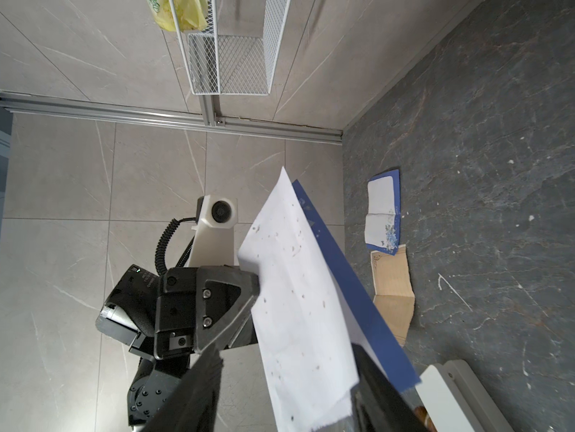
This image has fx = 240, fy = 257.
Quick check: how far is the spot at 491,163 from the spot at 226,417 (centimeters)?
Somewhere around 81.8cm.
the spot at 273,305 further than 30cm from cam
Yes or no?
No.
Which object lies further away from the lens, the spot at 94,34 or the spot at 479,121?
The spot at 94,34 is further.
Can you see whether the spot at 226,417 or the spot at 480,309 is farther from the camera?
Probably the spot at 226,417.
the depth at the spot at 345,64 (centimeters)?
51.0cm.
